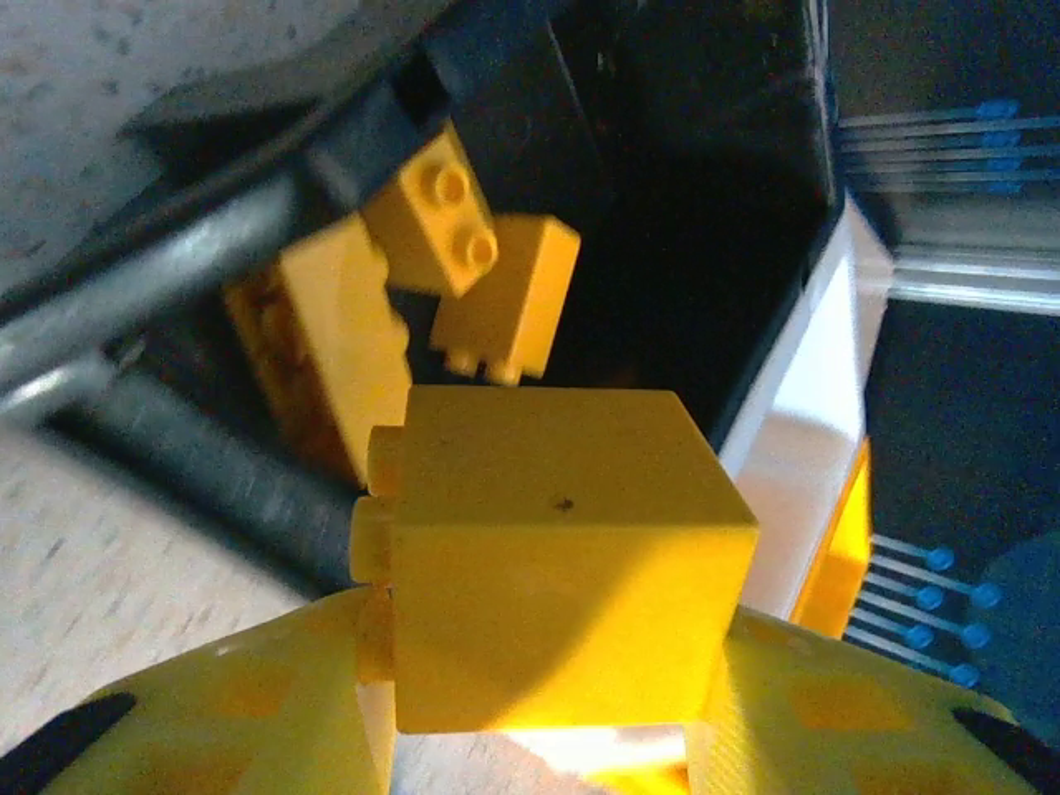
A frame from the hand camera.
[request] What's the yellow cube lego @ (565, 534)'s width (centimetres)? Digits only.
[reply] 4.8
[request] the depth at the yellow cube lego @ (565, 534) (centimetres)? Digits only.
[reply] 7.2
